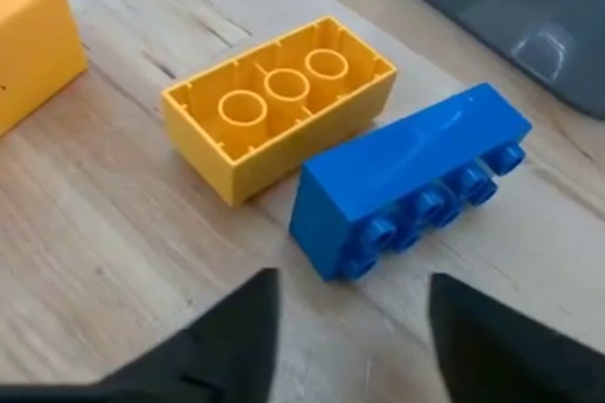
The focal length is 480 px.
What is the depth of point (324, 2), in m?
0.20
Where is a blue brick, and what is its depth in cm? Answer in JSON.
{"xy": [406, 178], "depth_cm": 11.4}
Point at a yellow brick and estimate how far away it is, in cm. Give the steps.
Position in the image: (279, 101)
Edge pixels: (184, 158), (368, 45)
Size in pixels = sqrt((368 - 184)^2 + (158 - 45)^2) = 216 px
Real size ≈ 6.6 cm
Distance = focal length * real size / size in pixels = 480 * 6.6 / 216 = 14.7 cm
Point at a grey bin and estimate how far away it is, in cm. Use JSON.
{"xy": [604, 9], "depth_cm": 15.5}
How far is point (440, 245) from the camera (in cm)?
14.3
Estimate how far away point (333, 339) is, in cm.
12.2
